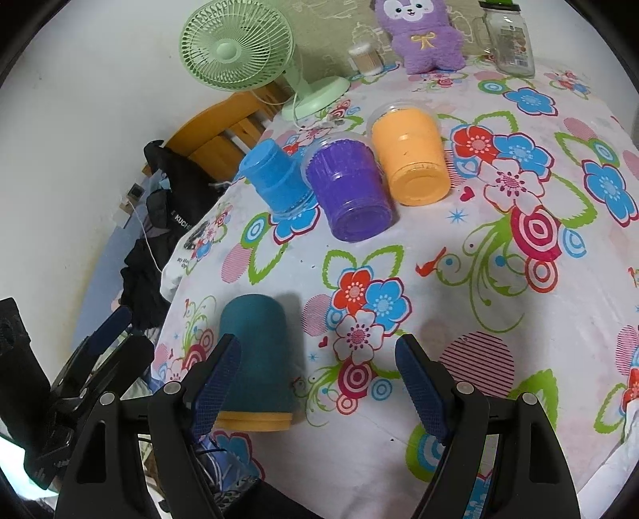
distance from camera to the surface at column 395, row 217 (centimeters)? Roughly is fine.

22 centimeters.

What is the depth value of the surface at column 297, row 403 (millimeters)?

Roughly 185 millimeters.

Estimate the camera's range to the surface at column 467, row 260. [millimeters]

Looks like 162 millimeters.

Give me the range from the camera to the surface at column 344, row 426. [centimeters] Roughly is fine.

Roughly 16 centimeters.

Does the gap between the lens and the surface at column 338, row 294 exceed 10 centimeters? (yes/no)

Yes

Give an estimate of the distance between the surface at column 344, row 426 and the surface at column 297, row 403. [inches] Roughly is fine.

That's roughly 2 inches.

